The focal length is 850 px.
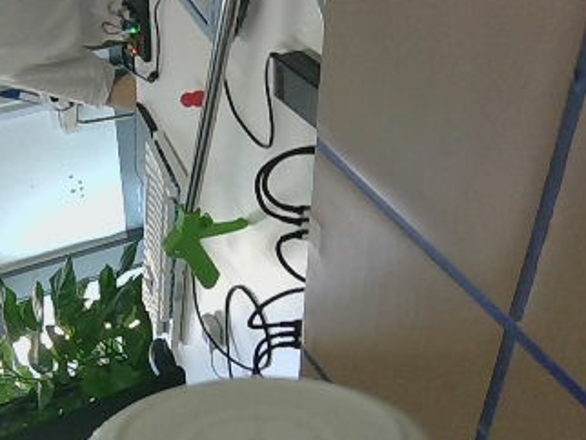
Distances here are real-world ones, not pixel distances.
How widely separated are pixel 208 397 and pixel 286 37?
745mm

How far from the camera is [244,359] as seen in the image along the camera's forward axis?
1234 mm

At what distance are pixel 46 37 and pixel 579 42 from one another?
1.280m

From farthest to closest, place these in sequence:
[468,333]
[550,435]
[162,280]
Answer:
[162,280] → [468,333] → [550,435]

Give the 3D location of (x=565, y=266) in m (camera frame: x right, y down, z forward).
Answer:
(0.149, 0.026, 0.490)

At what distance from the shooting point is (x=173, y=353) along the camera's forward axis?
1605 mm

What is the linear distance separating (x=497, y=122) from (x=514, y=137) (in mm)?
15

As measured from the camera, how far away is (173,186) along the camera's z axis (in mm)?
1253

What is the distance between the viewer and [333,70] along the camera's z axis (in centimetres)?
64.9

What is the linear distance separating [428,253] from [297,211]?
25.7cm

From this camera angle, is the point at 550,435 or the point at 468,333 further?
the point at 468,333

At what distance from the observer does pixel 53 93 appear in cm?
166.0

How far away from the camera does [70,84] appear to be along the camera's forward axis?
164.2cm

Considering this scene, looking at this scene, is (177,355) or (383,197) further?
(177,355)

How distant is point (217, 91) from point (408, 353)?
0.370 meters

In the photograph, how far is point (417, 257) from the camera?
2.038 ft

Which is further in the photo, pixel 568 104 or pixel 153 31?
pixel 153 31

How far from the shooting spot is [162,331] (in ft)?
5.095

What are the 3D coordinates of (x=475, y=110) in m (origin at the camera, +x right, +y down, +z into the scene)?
(0.108, -0.066, 0.520)

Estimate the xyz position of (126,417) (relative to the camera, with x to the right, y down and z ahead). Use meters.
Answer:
(-0.027, 0.032, 0.134)

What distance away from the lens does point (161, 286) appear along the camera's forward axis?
144.1 centimetres

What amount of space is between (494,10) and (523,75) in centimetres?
4.0

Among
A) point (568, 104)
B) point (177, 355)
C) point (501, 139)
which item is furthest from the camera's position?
point (177, 355)
